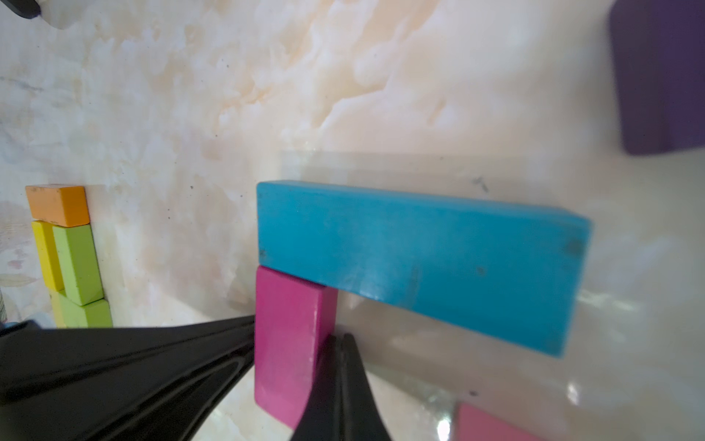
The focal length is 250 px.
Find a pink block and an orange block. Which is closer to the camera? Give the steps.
Pink block: pixel (295, 307), depth ~ 8.3 cm
Orange block: pixel (57, 203), depth ~ 18.9 cm
Comparison: 8.3 < 18.9
Closer to the camera: pink block
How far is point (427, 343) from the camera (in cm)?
8.1
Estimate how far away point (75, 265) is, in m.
0.193
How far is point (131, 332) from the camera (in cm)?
8.3
